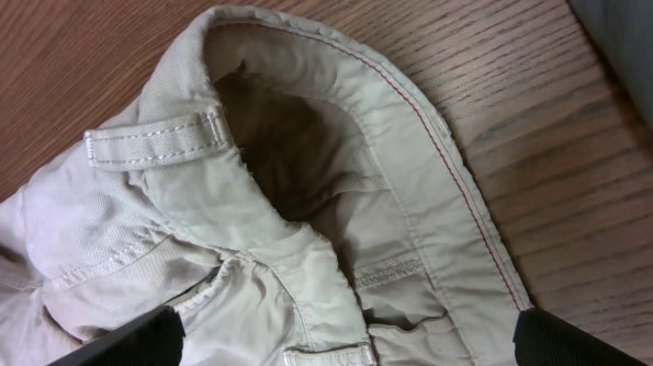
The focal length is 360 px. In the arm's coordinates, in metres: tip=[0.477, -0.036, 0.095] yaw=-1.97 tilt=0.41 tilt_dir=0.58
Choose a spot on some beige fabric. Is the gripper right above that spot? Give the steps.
Beige fabric: pixel (357, 247)
Spot straight below the gripper: (408, 234)
Gap right in the image ≈ -0.024 m
Gap up in the image ≈ -0.007 m
Image right, in the arm's axes = (cos(yaw), sin(yaw)) = (cos(-1.97), sin(-1.97)) = (-0.389, -0.921)
Image up, in the arm's axes = (-sin(yaw), cos(yaw)) = (0.921, -0.389)
Move = gap right × image right + gap up × image up = -0.024 × (-0.389, -0.921) + (-0.007) × (0.921, -0.389) = (0.003, 0.025) m
Goal = tip + move = (0.477, -0.036) + (0.003, 0.025) = (0.480, -0.011) m
Length of the move = √(0.003² + 0.025²) = 0.025 m
Lined up (within 0.02 m)? 0.025 ≥ 0.02, so no
